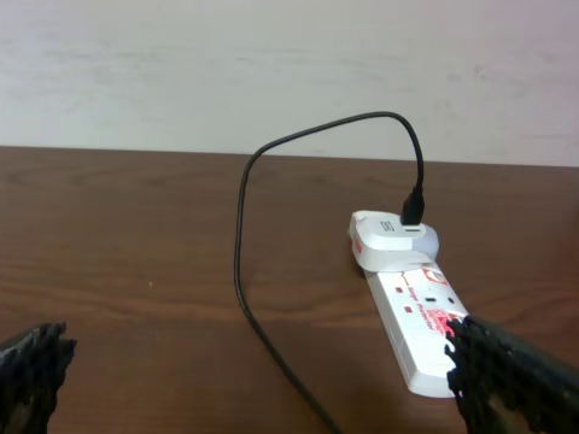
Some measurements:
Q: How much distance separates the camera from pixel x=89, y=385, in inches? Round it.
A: Depth: 10 inches.
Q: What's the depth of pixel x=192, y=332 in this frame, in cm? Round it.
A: I'd say 30 centimetres.
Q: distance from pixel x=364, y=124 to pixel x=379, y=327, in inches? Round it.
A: The distance is about 15 inches.
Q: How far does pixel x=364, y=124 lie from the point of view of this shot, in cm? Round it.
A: It's 61 centimetres away.
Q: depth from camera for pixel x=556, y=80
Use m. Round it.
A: Roughly 0.60 metres.
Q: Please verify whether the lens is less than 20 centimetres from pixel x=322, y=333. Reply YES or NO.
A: NO
